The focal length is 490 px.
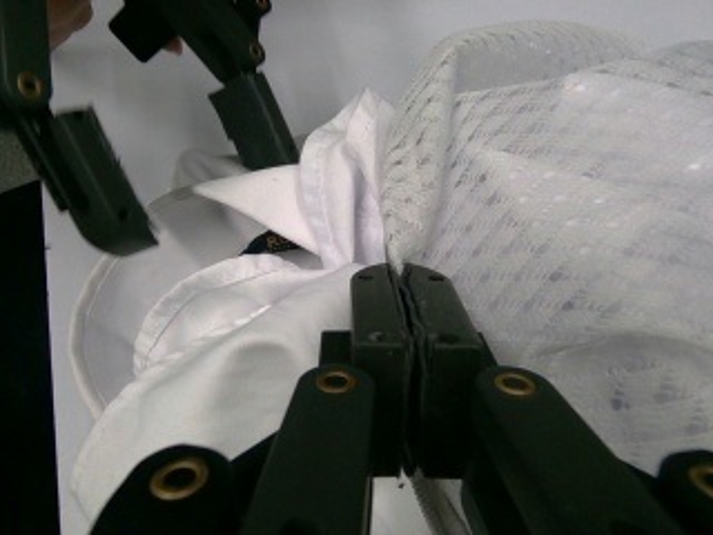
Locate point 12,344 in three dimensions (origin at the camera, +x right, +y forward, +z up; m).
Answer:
(-0.246, 0.338, -0.055)

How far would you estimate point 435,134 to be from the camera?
0.536 ft

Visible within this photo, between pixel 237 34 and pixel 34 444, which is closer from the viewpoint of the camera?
pixel 237 34

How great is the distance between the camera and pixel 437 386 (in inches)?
3.05

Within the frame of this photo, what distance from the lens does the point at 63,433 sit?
0.648 ft

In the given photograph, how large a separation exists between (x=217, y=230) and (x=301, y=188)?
67 millimetres

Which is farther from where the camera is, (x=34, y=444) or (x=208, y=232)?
(x=34, y=444)

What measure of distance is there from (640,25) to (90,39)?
310 mm

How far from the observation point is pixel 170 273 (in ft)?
0.687

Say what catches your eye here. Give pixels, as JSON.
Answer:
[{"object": "shirt", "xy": [232, 357]}]

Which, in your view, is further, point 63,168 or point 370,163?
point 370,163

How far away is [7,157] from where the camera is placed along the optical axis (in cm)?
109.3

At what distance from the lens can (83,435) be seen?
0.196 metres

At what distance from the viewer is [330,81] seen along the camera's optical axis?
256 mm

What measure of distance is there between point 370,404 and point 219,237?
0.158 m

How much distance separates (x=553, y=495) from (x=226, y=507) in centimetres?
3.5

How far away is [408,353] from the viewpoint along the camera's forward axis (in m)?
0.081

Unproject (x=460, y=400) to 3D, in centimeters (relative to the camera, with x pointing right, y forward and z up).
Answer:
(1.7, 7.8, -2.1)
